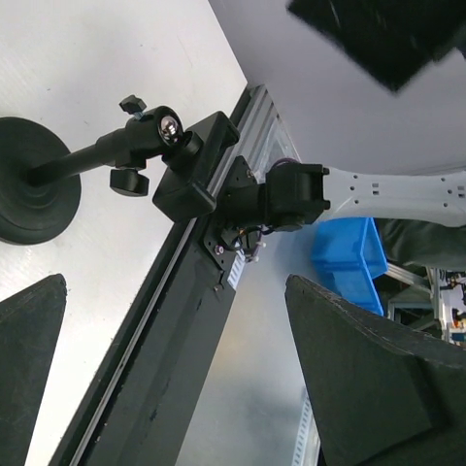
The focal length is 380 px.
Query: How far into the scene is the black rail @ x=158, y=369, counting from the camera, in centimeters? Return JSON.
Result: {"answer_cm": 44.4}
